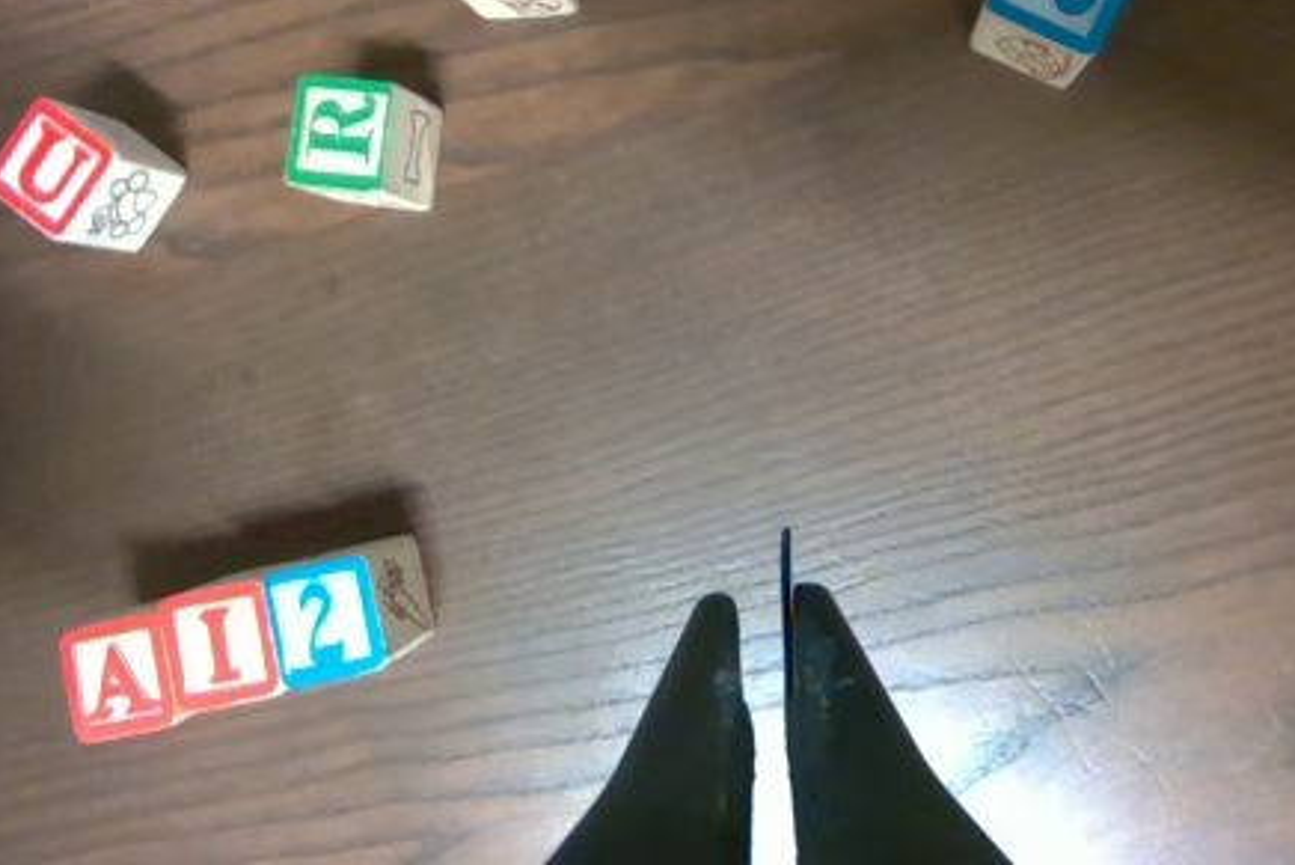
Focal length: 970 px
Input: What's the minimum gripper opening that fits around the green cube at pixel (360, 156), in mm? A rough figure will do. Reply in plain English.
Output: Close to 38 mm.
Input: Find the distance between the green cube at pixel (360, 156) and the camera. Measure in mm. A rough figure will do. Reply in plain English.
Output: Roughly 252 mm from the viewpoint.
